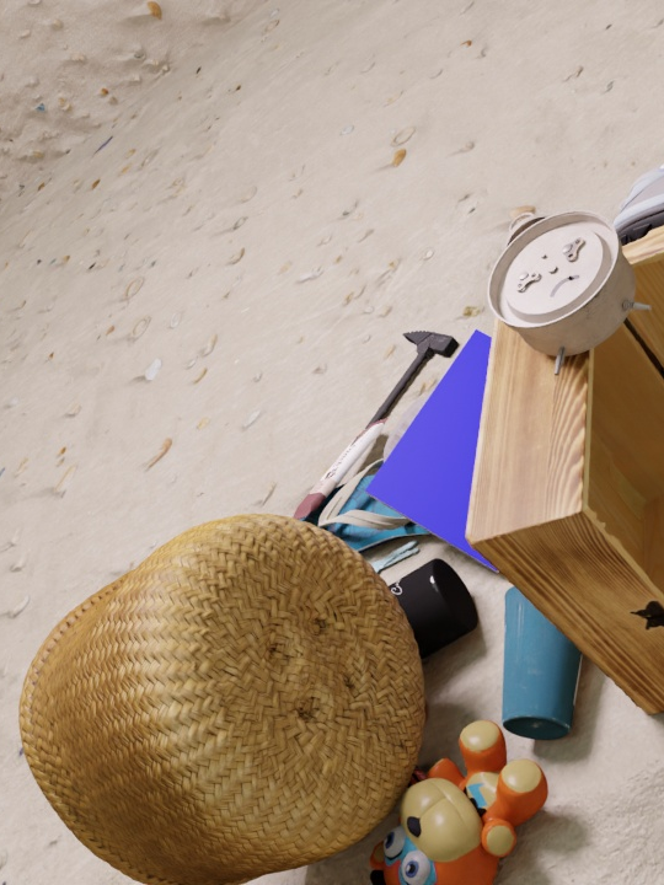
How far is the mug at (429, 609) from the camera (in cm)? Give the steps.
Edge pixels: (413, 570), (456, 641)
True size ~ 8.1 cm
Apparent size = sqrt((456 - 413)**2 + (641 - 570)**2) = 83 px
Focal length ~ 1130 px
Depth = focal length * true size / apparent size = 1130 * 8.1 / 83 = 110.3 cm
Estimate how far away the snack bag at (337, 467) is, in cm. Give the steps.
Edge pixels: (383, 421), (299, 520)
True size ~ 15.2 cm
Apparent size = sqrt((383 - 299)**2 + (520 - 421)**2) = 130 px
Depth = focal length * true size / apparent size = 1130 * 15.2 / 130 = 132.1 cm
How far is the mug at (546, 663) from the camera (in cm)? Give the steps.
Edge pixels: (516, 588), (511, 733)
True size ~ 12.6 cm
Apparent size = sqrt((516 - 511)**2 + (733 - 588)**2) = 145 px
Depth = focal length * true size / apparent size = 1130 * 12.6 / 145 = 98.2 cm
